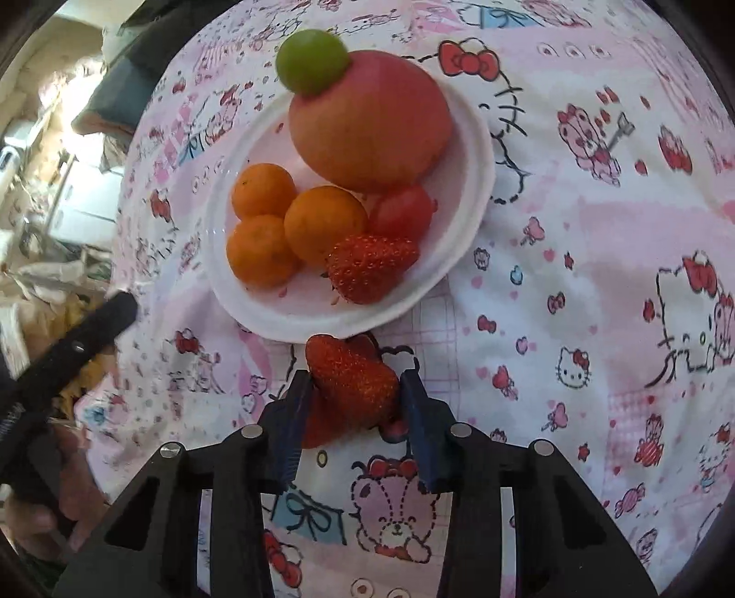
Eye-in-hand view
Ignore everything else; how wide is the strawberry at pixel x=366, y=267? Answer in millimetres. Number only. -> 30
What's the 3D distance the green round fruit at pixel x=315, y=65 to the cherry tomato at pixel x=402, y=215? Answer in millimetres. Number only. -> 79
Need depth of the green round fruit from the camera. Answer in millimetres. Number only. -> 83
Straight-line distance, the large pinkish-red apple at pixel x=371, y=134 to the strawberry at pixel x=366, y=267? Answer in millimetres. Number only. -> 56
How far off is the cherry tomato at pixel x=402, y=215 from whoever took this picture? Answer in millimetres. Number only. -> 124
